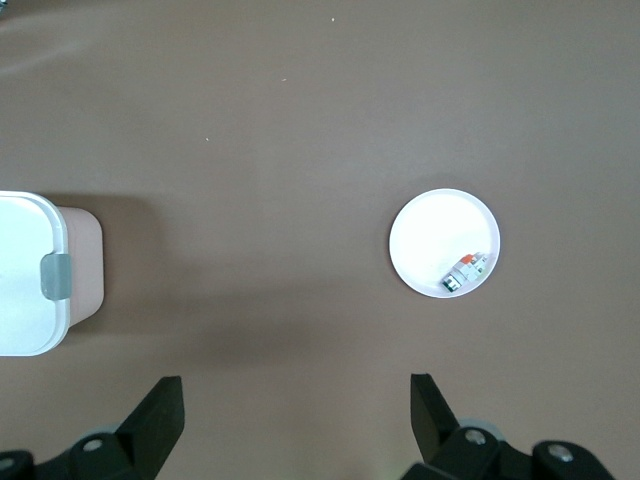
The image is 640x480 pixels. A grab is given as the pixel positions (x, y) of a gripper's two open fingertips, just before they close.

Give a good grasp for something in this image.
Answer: [[454, 205], [461, 185]]

